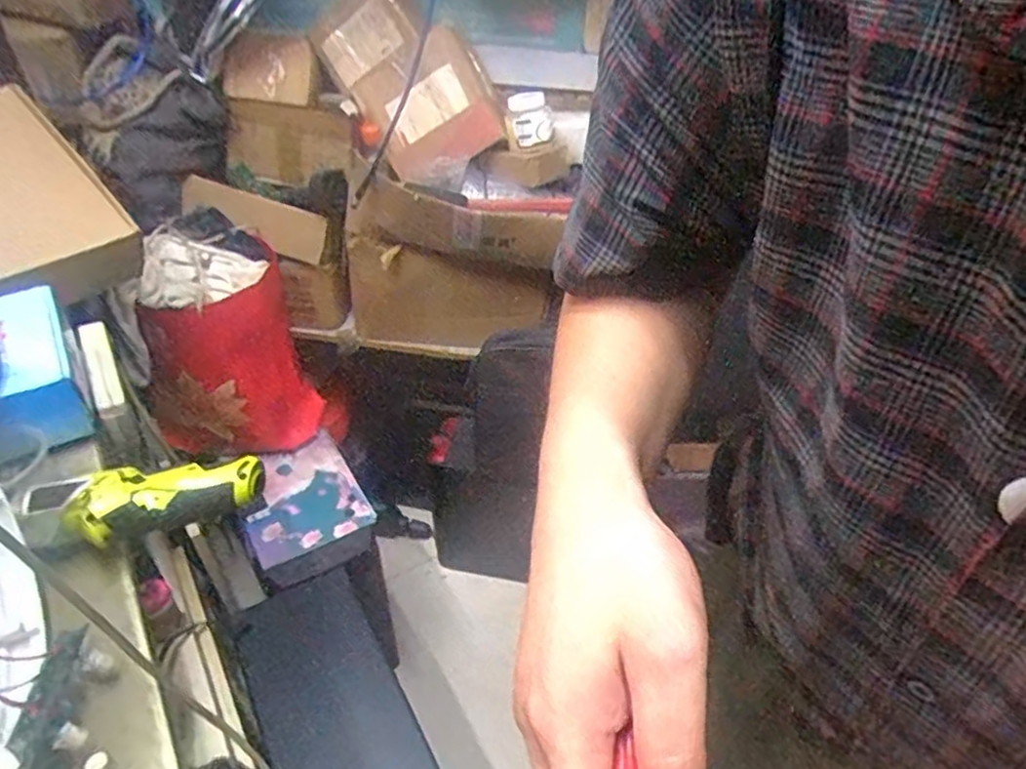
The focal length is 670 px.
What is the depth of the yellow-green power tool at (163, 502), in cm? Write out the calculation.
Edge pixels: (63, 521), (263, 465)
True size across the line of sight ≈ 16.9 cm
Size in the image = sqrt((263 - 63)^2 + (521 - 465)^2) = 208 px
Distance from the camera = focal length * true size / size in the image = 670 * 16.9 / 208 = 54.4 cm
